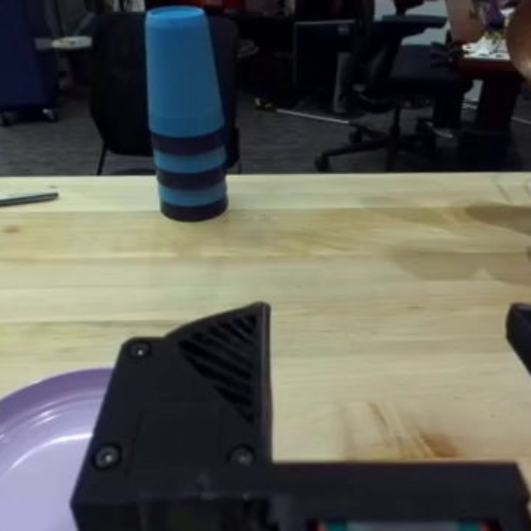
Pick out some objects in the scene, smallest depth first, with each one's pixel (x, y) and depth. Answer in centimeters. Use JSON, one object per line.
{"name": "blue cup", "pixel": [186, 118], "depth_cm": 53.2}
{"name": "black office chair", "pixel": [118, 98], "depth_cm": 153.2}
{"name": "black office chair", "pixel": [382, 74], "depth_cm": 216.6}

